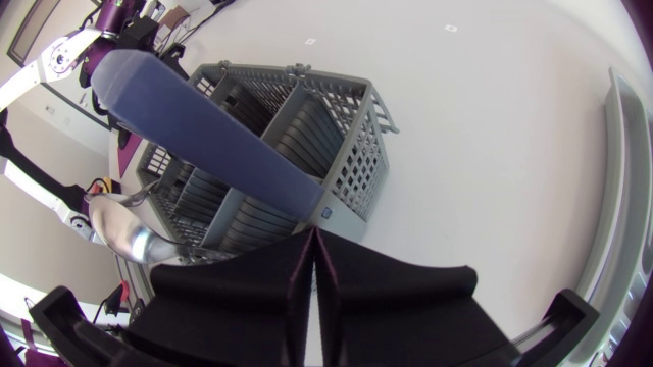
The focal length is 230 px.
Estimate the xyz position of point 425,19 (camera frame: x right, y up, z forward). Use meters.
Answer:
(0.173, 0.242, 0.281)

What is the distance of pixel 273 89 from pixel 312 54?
0.656ft

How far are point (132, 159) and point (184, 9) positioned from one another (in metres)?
1.748

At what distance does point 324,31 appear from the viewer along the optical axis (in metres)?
0.359

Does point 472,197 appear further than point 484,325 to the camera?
Yes

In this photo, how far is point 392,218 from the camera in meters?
0.201

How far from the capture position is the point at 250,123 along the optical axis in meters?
0.227

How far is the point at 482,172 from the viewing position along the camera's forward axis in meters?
0.180

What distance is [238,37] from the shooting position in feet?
1.657

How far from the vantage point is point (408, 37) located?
0.279m

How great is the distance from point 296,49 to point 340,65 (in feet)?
0.366

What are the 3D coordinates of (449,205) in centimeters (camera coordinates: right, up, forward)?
(11.9, -3.0, 18.3)

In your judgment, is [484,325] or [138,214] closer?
[484,325]

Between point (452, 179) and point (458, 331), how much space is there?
0.188 m

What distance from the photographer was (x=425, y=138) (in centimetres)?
21.6

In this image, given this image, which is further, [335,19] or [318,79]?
[335,19]

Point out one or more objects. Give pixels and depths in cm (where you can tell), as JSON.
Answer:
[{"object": "basket wall", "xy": [352, 173], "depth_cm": 13.6}, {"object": "spoon bowl", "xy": [123, 226]}]

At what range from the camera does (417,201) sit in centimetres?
19.7
